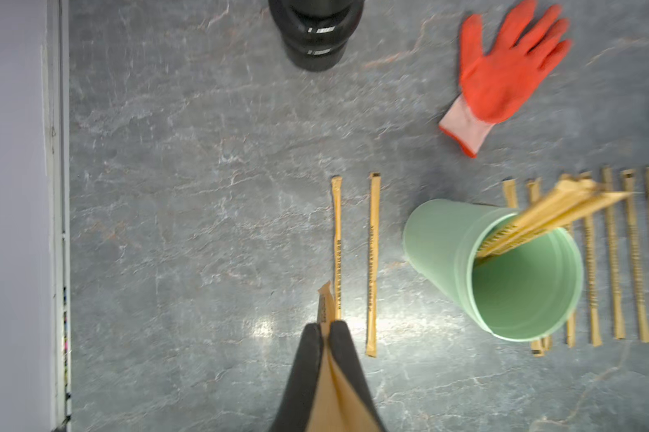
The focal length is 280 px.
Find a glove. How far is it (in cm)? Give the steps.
Location: (500, 77)
Edges: (460, 34), (530, 95)
Apparent size = sqrt((530 - 460)^2 + (95 - 34)^2) = 93 px
Actual size ≈ 12.7 cm
Distance = focal length * actual size / apparent size = 280 * 12.7 / 93 = 38.2 cm
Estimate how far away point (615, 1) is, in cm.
40.9
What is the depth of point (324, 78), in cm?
38.9
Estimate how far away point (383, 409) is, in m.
0.393
